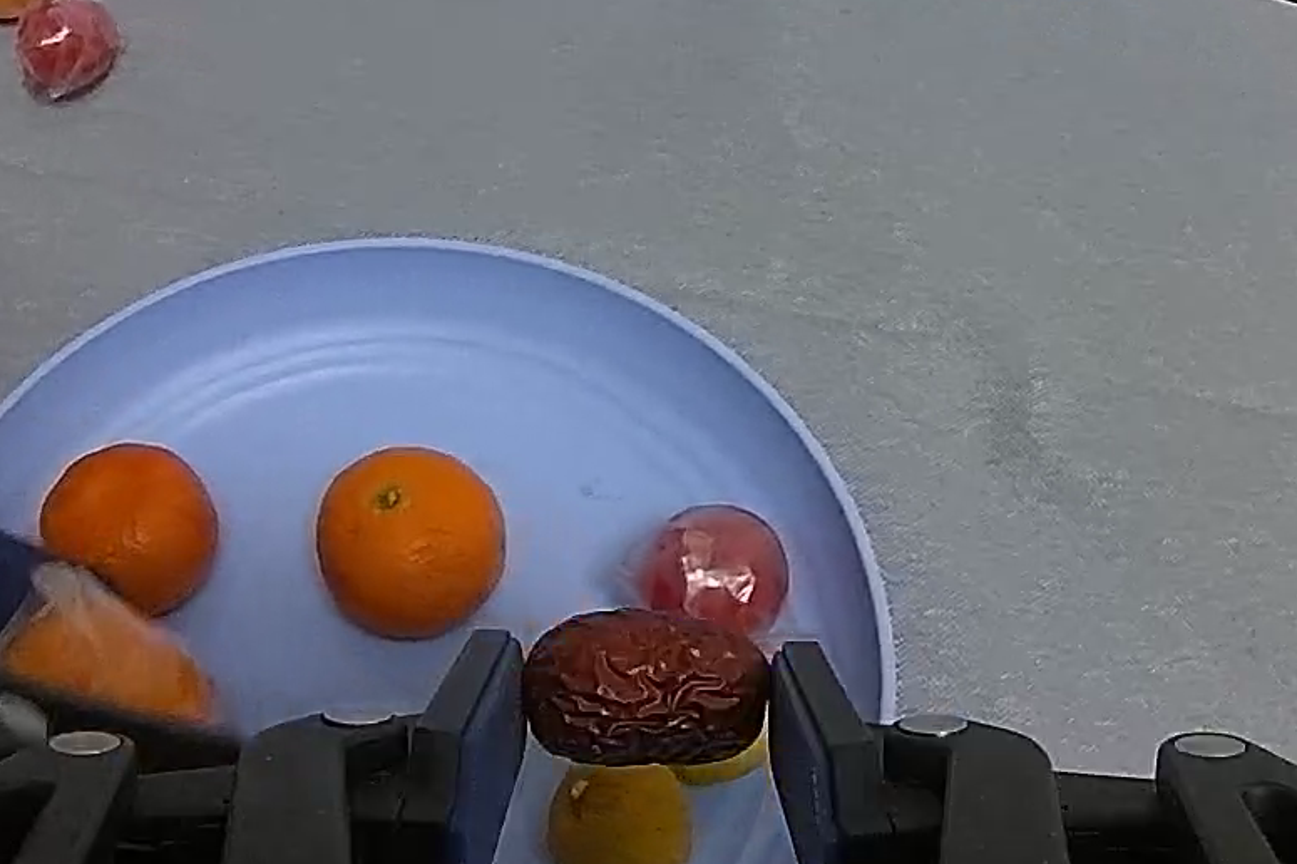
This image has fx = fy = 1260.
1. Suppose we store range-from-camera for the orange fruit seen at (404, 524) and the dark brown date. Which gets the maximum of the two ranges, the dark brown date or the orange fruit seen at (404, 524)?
The orange fruit.
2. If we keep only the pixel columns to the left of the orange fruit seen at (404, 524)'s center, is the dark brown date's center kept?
No.
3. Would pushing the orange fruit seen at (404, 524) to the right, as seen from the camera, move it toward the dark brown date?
Yes.
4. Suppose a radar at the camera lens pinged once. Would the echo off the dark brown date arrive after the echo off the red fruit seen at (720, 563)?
No.
